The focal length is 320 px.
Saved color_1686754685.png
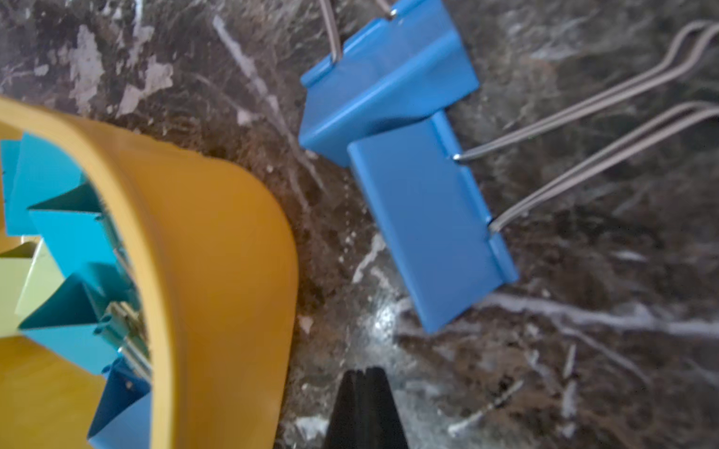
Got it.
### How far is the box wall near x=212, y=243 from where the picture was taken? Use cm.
8.3

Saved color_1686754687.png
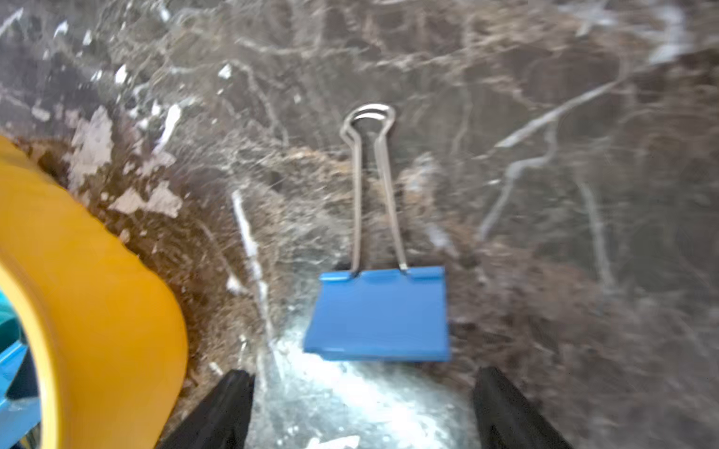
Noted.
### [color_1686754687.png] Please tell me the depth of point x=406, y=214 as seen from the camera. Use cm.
13.2

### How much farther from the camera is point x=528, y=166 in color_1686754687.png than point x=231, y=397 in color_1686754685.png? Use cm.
2.9

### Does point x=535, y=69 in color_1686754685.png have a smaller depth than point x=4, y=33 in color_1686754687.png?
Yes.

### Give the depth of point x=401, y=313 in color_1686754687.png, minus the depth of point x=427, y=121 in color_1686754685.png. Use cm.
2.3

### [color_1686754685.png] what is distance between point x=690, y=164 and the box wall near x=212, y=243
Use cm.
12.0

